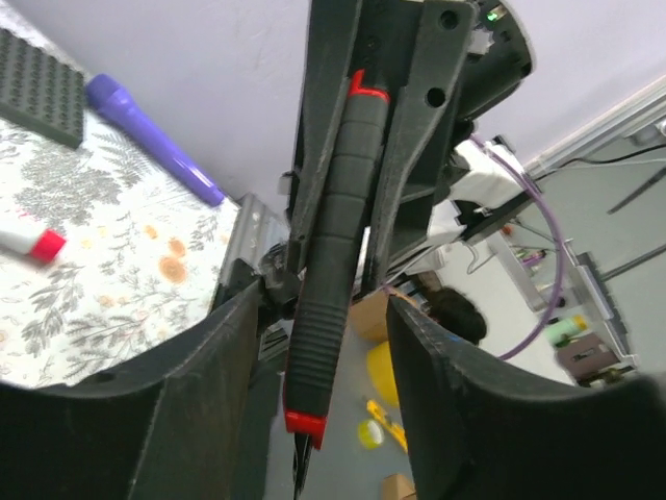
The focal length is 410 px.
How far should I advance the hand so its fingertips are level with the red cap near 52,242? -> Approximately 16 centimeters.
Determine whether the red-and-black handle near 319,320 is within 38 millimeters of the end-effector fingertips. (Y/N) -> Y.
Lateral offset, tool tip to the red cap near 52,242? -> Left 24 centimeters.
